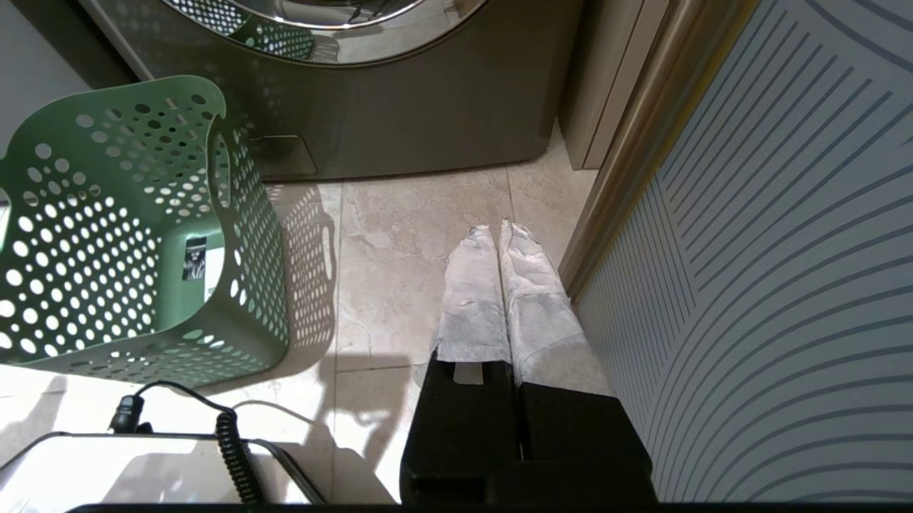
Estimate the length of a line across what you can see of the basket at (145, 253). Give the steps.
Actual span ≈ 41.3 cm
Edge pixels: (145, 82), (145, 382)
Span in the image = 382 - 82 = 300 px
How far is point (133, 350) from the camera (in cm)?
50.6
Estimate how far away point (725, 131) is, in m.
0.290
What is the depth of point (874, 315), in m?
0.200
